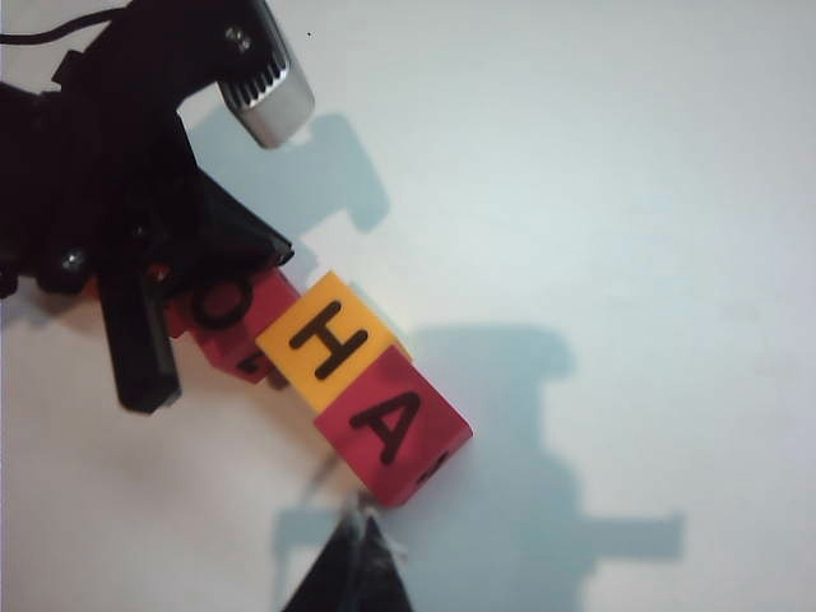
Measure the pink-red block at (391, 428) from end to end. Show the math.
Actual size ≈ 5.3 cm
Endpoints: (351, 385), (433, 473)
Apparent size = √((433 − 351)² + (473 − 385)²) = 120 px
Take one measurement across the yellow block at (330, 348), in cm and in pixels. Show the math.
Actual size ≈ 5.0 cm
Endpoints: (291, 384), (371, 312)
Apparent size = √((371 − 291)² + (384 − 312)²) = 108 px
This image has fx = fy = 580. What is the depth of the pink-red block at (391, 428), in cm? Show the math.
Depth = focal length × actual size / apparent size = 580 × 5.3 / 120 = 25.6 cm
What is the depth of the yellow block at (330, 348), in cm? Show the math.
Depth = focal length × actual size / apparent size = 580 × 5.0 / 108 = 26.9 cm
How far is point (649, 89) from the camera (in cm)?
34.6
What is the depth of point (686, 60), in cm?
34.9
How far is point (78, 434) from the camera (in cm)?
33.0
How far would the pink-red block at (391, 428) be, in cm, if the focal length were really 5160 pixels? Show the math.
Depth = focal length × actual size / apparent size = 5160 × 5.3 / 120 = 227.9 cm
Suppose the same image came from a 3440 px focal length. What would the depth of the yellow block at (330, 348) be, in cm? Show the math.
Depth = focal length × actual size / apparent size = 3440 × 5.0 / 108 = 159.3 cm
